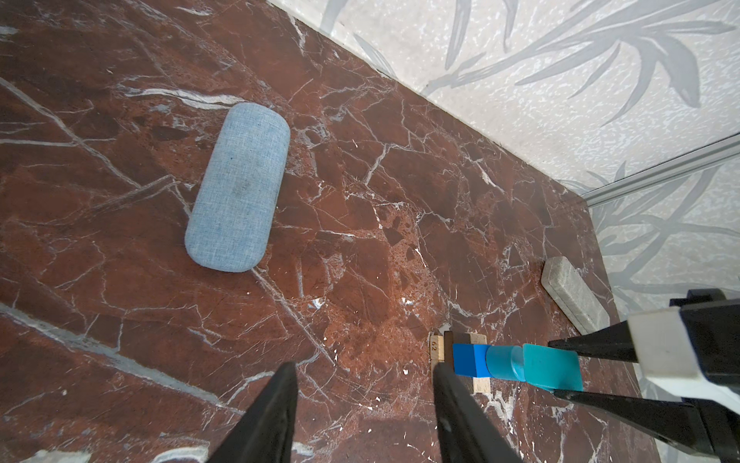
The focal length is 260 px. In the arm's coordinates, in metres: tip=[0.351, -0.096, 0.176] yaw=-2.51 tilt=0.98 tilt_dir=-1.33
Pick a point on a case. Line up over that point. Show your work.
Case: at (238, 186)
Spot straight below the gripper: (270, 365)
Gap right in the image ≈ -0.052 m
Gap up in the image ≈ 0.131 m
Image right, in the arm's axes = (cos(yaw), sin(yaw)) = (cos(-2.51), sin(-2.51)) = (-0.807, -0.590)
Image up, in the arm's axes = (-sin(yaw), cos(yaw)) = (0.590, -0.807)
Move = gap right × image right + gap up × image up = -0.052 × (-0.807, -0.590) + 0.131 × (0.590, -0.807) = (0.119, -0.075) m
New position = tip + move = (0.351, -0.096) + (0.119, -0.075) = (0.470, -0.171) m
Length of the move = √(0.119² + (-0.075)²) = 0.141 m
Lined up before the move (within 0.02 m)? 0.141 ≥ 0.02, so no
